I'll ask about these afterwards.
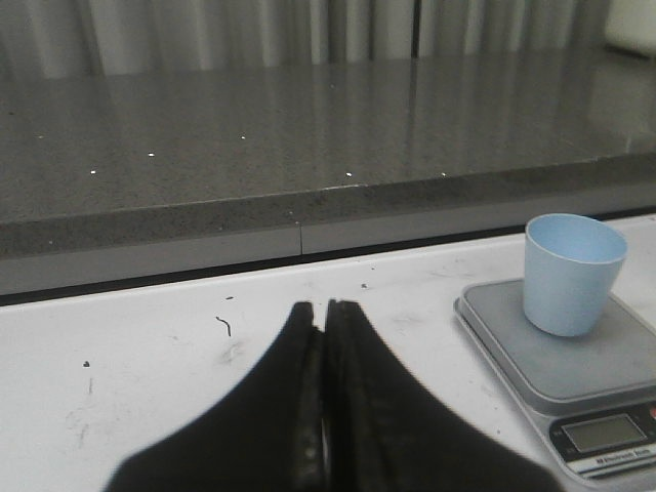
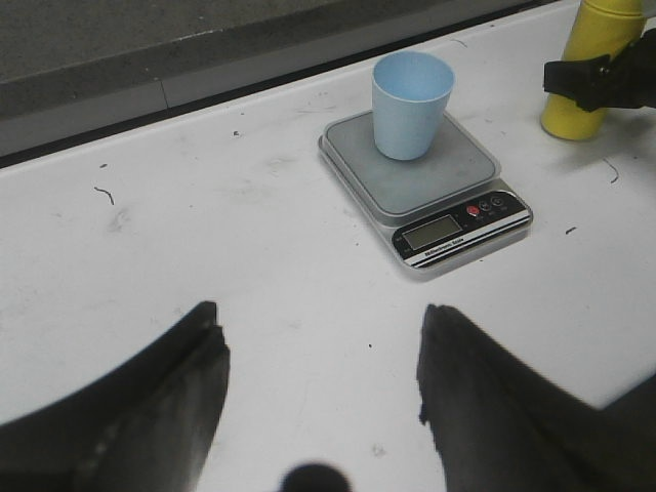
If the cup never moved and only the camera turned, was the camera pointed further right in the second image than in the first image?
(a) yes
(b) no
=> (a)
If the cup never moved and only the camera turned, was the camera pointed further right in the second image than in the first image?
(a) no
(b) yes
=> (b)
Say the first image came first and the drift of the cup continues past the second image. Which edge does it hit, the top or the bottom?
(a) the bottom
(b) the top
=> (b)
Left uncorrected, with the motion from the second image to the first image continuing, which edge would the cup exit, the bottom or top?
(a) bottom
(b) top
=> (a)
